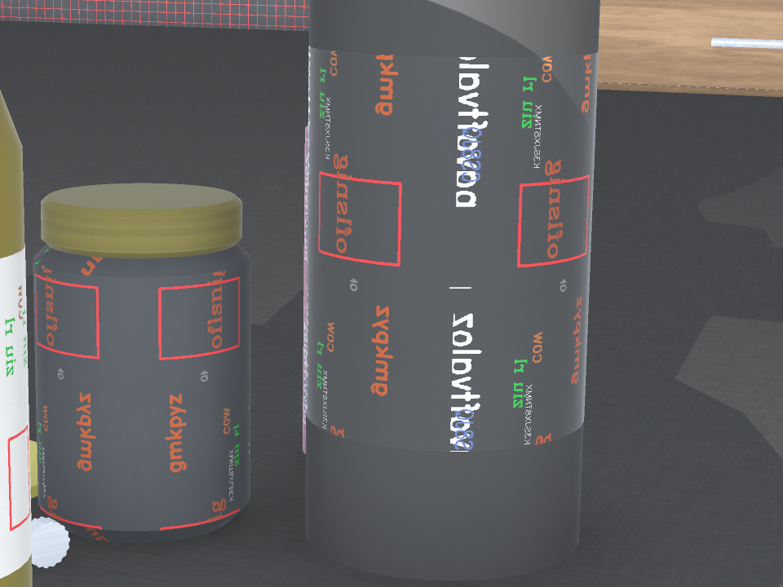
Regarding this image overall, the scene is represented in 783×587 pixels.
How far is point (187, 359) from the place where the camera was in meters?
0.548

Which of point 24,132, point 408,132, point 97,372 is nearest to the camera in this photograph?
point 408,132

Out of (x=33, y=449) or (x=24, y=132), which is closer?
(x=33, y=449)

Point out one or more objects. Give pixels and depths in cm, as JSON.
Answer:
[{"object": "jar", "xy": [142, 361], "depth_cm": 54.4}]

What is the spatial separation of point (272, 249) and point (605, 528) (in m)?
0.540

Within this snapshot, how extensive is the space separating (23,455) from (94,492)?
0.442 feet

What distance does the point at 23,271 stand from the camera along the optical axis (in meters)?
0.417

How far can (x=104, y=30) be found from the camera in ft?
11.718

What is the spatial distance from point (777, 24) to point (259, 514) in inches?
70.27

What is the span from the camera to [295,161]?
1532mm

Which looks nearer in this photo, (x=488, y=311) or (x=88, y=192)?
(x=488, y=311)

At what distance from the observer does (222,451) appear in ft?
1.847

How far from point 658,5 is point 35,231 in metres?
1.317

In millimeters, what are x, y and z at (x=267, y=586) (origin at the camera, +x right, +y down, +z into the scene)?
(-36, 86, 526)

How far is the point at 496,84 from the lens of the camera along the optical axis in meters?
0.506

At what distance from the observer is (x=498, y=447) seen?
0.527 m

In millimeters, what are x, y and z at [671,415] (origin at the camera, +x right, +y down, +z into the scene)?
(114, 49, 725)

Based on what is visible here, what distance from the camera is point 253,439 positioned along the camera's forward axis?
0.680 metres
